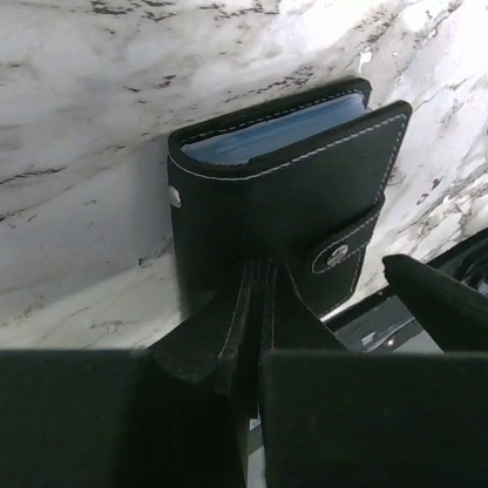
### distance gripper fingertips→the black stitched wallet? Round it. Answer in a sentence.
Measured from the fingertips, the black stitched wallet is 4 centimetres away.

